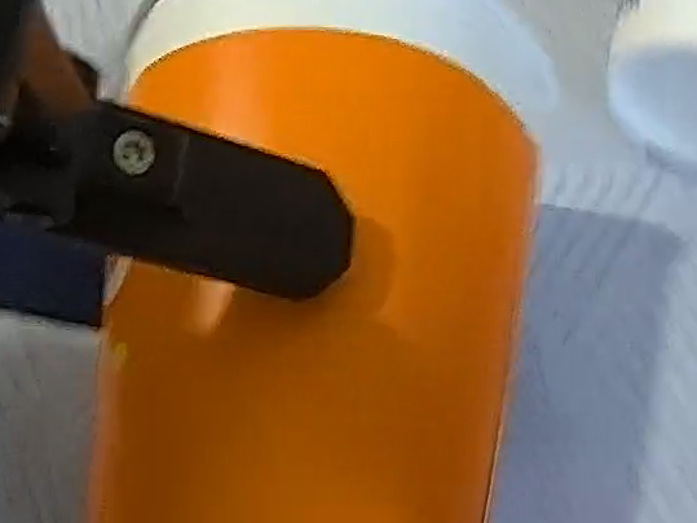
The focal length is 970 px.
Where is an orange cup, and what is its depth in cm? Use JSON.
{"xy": [290, 464], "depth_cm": 12.0}
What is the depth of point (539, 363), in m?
0.21
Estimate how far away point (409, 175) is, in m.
0.12
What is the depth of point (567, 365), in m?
0.21
